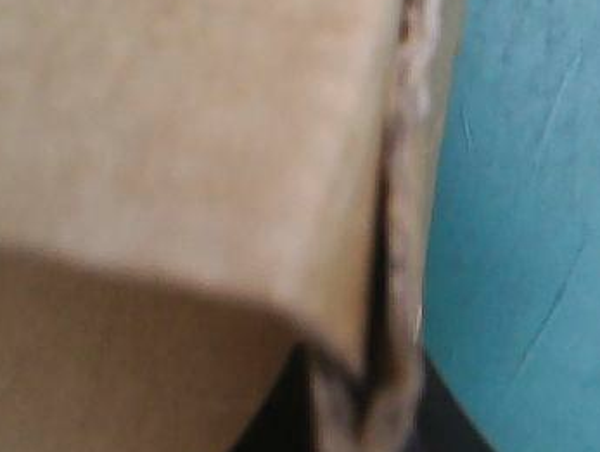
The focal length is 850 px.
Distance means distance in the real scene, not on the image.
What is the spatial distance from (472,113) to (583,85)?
0.031 metres

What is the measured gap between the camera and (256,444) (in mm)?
92

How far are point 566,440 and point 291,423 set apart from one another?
0.172 metres

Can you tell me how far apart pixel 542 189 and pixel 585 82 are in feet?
0.105

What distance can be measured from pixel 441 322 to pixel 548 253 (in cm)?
3.6

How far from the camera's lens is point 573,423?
9.59 inches

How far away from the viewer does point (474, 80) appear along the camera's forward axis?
0.236 metres

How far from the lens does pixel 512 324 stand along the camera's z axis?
0.243 m

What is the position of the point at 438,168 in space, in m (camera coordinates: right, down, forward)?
(0.039, -0.016, 0.241)

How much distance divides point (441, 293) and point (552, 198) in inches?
1.63

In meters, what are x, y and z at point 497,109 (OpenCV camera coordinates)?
(0.055, -0.033, 0.237)

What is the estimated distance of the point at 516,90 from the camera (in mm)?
235

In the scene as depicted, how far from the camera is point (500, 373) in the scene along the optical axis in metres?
0.245

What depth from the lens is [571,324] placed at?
9.48 inches

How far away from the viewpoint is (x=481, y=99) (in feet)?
0.777

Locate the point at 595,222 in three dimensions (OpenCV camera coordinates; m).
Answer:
(0.083, -0.001, 0.237)

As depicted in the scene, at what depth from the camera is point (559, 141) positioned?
23.5cm
